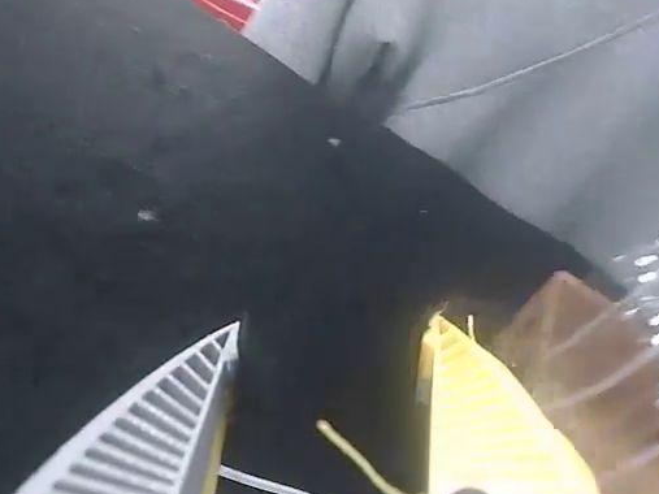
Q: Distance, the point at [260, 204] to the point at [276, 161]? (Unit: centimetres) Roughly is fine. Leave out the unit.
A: 5
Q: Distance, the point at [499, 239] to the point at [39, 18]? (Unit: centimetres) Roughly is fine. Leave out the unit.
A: 34
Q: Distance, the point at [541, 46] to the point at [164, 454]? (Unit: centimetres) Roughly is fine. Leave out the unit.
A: 51
